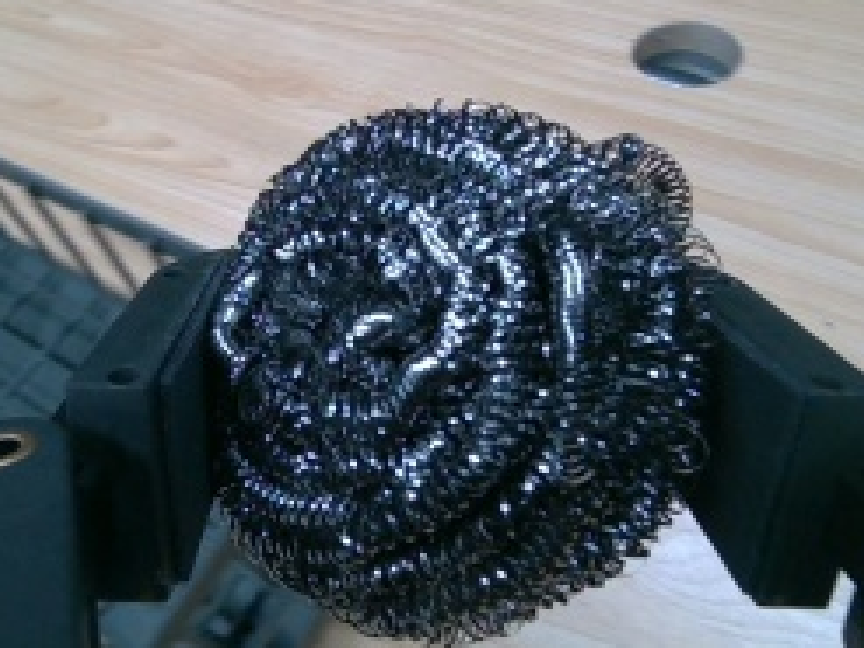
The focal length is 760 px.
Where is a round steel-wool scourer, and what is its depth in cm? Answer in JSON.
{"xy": [463, 313], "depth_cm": 7.8}
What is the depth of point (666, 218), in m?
0.082
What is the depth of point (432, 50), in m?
0.397
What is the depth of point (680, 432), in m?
0.080
